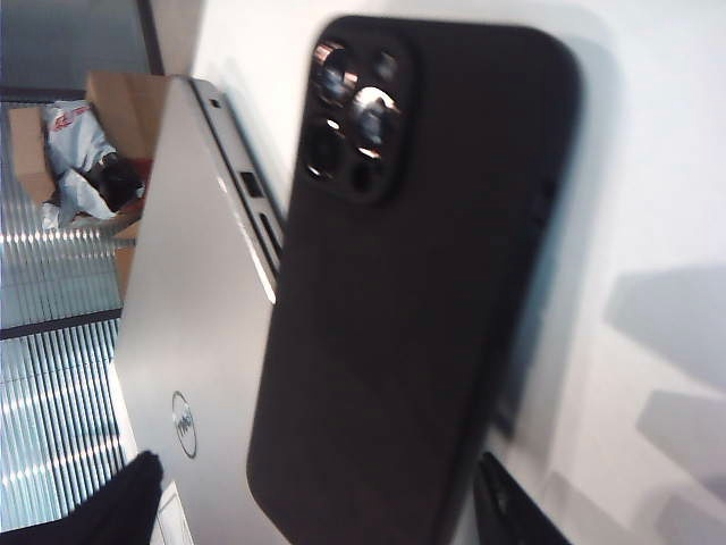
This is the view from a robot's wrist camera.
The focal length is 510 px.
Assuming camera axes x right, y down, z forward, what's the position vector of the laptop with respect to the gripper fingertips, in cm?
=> (-7.3, -2.5, 15.3)
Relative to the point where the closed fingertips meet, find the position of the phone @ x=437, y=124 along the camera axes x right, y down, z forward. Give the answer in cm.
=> (2.4, -7.0, 2.2)
